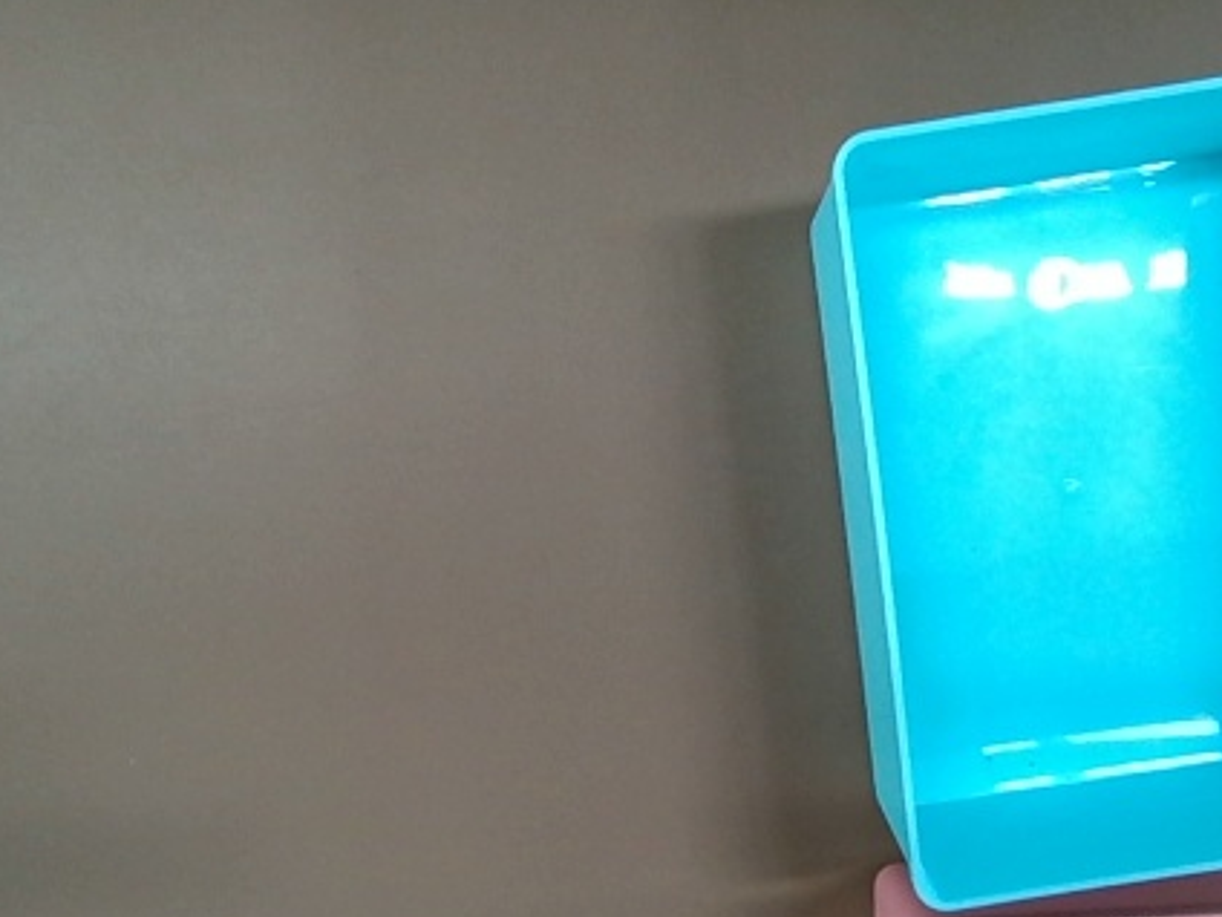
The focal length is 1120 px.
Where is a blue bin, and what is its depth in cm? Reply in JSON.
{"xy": [1145, 327], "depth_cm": 53.4}
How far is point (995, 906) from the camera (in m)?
0.488
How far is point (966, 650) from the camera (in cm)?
55.4
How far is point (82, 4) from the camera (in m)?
0.519
